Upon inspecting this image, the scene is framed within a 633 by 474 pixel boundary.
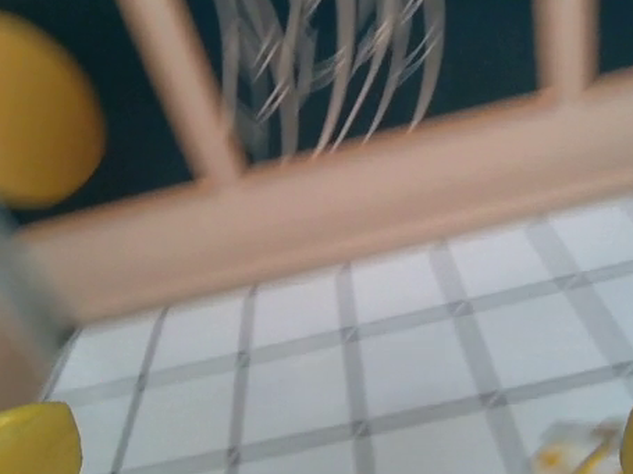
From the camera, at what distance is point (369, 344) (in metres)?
0.475

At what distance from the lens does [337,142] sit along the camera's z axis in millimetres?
547

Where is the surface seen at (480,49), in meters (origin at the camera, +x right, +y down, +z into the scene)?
(0.151, -0.173, 0.497)

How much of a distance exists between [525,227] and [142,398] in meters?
0.397

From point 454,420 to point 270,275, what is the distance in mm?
272

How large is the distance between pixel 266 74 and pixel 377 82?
0.104 m

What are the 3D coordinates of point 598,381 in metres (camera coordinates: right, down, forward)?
(0.200, 0.103, 0.380)

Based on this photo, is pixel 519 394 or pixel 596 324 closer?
pixel 519 394

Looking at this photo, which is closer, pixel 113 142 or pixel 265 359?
pixel 265 359

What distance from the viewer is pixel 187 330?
22.08 inches

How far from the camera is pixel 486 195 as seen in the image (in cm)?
57.8

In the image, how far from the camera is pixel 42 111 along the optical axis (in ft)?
1.734

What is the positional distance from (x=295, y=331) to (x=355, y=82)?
0.239 meters

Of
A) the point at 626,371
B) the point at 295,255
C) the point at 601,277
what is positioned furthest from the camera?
the point at 295,255

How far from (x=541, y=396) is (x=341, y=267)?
9.67 inches

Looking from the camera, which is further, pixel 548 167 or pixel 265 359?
pixel 548 167

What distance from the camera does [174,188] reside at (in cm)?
57.4

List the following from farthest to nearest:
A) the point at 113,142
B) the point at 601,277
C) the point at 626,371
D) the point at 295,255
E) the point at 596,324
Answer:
1. the point at 295,255
2. the point at 113,142
3. the point at 601,277
4. the point at 596,324
5. the point at 626,371

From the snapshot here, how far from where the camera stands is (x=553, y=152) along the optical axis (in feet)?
1.812

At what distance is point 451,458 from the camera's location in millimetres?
367

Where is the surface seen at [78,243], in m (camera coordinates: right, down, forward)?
(-0.258, 0.007, 0.608)

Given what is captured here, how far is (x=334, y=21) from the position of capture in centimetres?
48.4

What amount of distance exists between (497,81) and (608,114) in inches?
4.86
